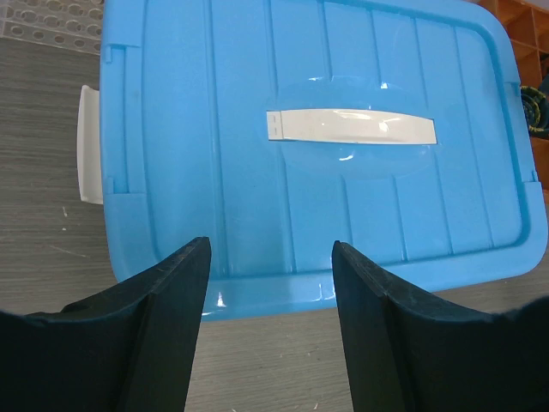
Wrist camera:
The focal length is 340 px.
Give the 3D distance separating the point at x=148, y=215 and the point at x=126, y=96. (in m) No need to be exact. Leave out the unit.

0.07

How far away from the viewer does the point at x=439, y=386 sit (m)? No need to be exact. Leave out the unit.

0.06

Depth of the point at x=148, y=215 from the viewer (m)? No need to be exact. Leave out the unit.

0.19

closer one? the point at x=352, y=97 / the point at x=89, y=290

point at x=352, y=97

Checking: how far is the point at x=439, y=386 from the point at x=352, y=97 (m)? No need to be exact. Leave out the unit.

0.22

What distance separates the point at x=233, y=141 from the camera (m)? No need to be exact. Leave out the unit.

0.21

